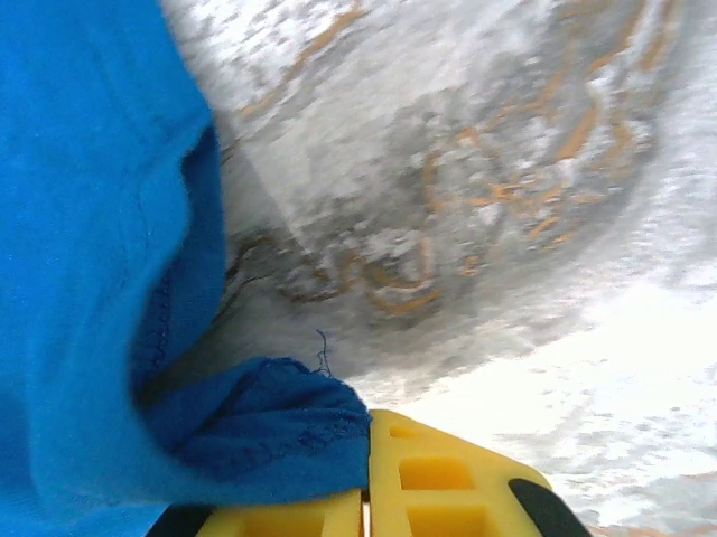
Q: Quick one: depth of the point at (467, 421) in cm? Just the number.
A: 11
Q: camera to the point at (568, 299) distance pls
Measure in cm. Just the number.
A: 10
Q: What's the z-distance of the point at (566, 326) from the camera in cm? Just the number.
A: 11
Q: Distance of the point at (658, 86) from the lens in cm? Just the number.
A: 9
Q: Report the depth value at the point at (300, 378). Measure in cm. Just the number.
A: 10
Q: Could you tell me how far apart the point at (566, 326) and the point at (658, 86) really are in cm? Just the number.
A: 6
